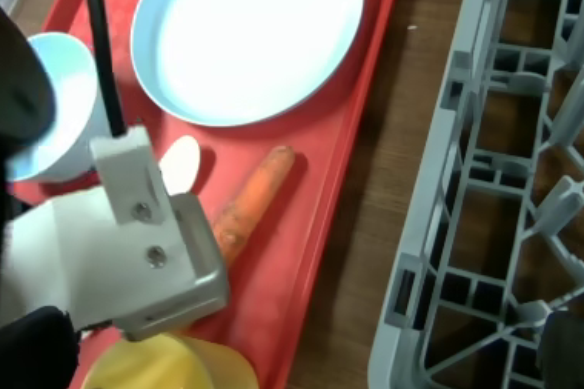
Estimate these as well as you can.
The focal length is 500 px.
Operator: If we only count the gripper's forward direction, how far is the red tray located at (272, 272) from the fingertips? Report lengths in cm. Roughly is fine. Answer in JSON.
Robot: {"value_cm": 18}
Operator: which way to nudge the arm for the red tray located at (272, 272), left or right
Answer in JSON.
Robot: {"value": "left"}
